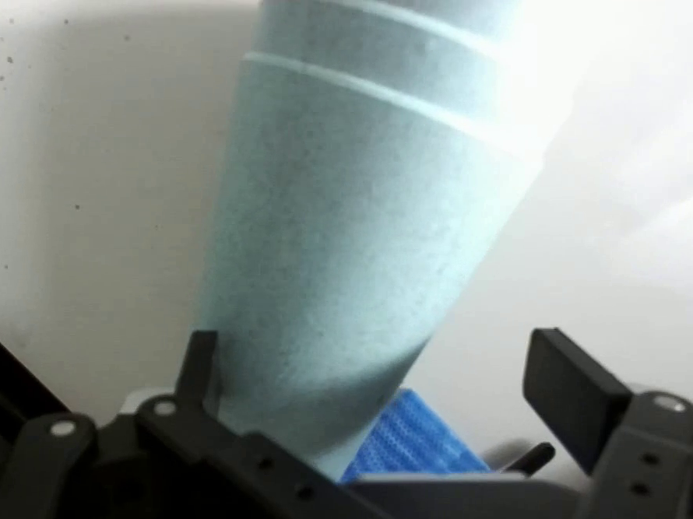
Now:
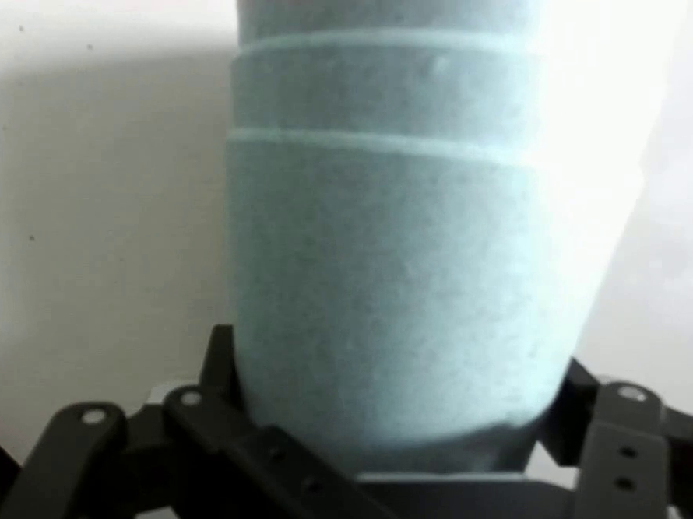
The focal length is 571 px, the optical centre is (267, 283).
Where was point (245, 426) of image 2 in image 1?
on the gripper
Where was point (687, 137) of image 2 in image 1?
[635, 117]
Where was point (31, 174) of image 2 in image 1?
[78, 151]
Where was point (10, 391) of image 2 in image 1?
[59, 342]
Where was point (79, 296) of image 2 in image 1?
[120, 258]
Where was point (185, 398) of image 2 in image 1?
on the gripper
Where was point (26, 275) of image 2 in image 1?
[73, 240]
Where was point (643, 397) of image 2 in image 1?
on the gripper
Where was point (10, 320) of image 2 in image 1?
[59, 280]
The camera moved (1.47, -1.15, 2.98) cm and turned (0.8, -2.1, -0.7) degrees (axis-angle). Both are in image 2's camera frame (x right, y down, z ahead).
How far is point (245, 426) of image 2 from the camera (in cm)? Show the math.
Match in image 1: it moves with the camera, so can't triangulate
Estimated depth ≈ 10.5 cm
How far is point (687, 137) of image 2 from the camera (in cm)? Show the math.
Match in image 1: (635, 117)
Lens distortion: small
Corrected for the turn = (635, 117) rotated by (-0.8, 2.1, 0.7) degrees = (666, 126)
Disparity in x = 666 - 687 = -21 px
Pixels from centre = 666 - 267 = 399 px
Depth = (focal length * move right - pixels from centre * move ahead) / disparity = (571 * 1.47 - 399 * 2.98) / (-21) = (839.37 - 1189.02) / (-21) = -349.65 / (-21) = 16.6 cm
